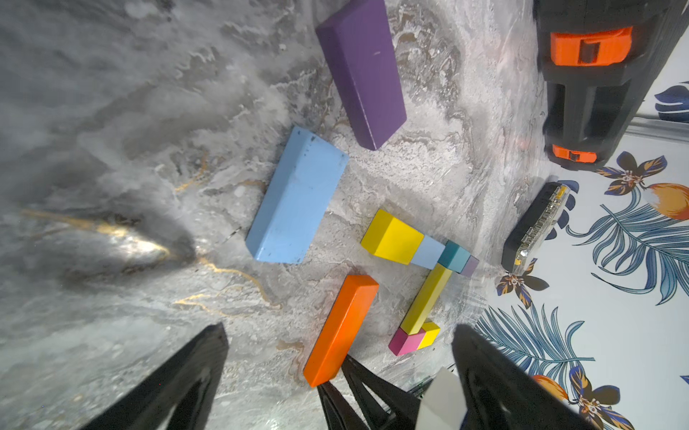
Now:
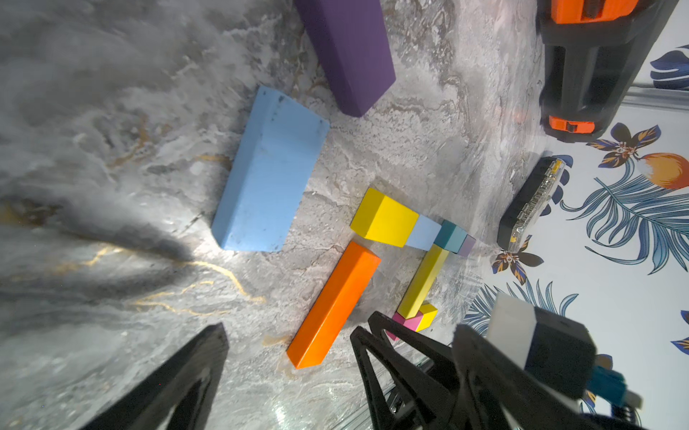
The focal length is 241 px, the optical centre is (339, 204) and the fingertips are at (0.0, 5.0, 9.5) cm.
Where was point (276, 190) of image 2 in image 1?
[302, 211]
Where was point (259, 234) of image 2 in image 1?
[286, 248]
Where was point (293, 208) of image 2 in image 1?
[314, 227]
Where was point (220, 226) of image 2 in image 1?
[254, 240]
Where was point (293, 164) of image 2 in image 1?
[318, 190]
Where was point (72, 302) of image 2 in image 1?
[135, 298]
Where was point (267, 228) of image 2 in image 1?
[292, 243]
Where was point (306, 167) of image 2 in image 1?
[327, 193]
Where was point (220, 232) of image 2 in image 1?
[255, 245]
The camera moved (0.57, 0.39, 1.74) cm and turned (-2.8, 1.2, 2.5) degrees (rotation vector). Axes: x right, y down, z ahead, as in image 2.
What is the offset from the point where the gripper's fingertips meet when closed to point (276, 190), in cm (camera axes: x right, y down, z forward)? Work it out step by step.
Match in image 1: (302, 211)
Lens distortion: small
Without the rotation = (302, 211) rotated by (2.8, -1.2, -2.5) degrees = (297, 201)
Shift in x = 297 - 276 = 21 px
Pixels from centre = 297 - 339 = -42 px
Depth = (focal length · move right - pixels from centre · move ahead) / shift = (241 · 0.57 - (-42) · 1.74) / 21 = (137.37 - (-73.08)) / 21 = 210.45 / 21 = 10.0 cm
Right of the camera = (x - centre x) · depth / focal length = (276 - 339) · 10.0 / 241 = -2.6 cm
Down from the camera = (y - centre y) · depth / focal length = (190 - 204) · 10.0 / 241 = -0.6 cm
From the fingertips = (right, down, depth) - fingertips = (-2.6, -0.6, 10.0) - (0.0, 5.0, 9.5) = (-2.6, -5.6, 0.5) cm
Would closing now pinch that exact spot? no
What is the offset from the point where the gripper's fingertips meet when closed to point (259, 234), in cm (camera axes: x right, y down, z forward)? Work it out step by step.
Match in image 1: (286, 248)
Lens distortion: small
Without the rotation = (286, 248) rotated by (2.8, -1.2, -2.5) degrees = (283, 238)
Shift in x = 283 - 259 = 24 px
Pixels from centre = 283 - 339 = -56 px
Depth = (focal length · move right - pixels from centre · move ahead) / shift = (241 · 0.57 - (-56) · 1.74) / 24 = (137.37 - (-97.44)) / 24 = 234.81 / 24 = 9.8 cm
Right of the camera = (x - centre x) · depth / focal length = (259 - 339) · 9.8 / 241 = -3.3 cm
Down from the camera = (y - centre y) · depth / focal length = (234 - 204) · 9.8 / 241 = 1.2 cm
From the fingertips = (right, down, depth) - fingertips = (-3.3, 1.2, 9.8) - (0.0, 5.0, 9.5) = (-3.3, -3.8, 0.3) cm
Would closing now pinch that exact spot? no
